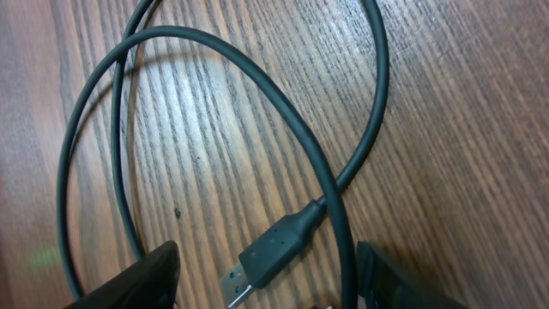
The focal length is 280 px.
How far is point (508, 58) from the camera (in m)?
0.084
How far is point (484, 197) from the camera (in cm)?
8.6
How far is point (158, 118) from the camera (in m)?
0.131
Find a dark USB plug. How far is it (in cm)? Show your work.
Location: (279, 245)
Edges: (257, 238), (285, 266)
Apparent size = √((285 − 257)² + (266 − 238)²) = 40 px
Actual size ≈ 1.4 cm
Distance from the camera = focal length × actual size / apparent size = 280 × 1.4 / 40 = 9.8 cm
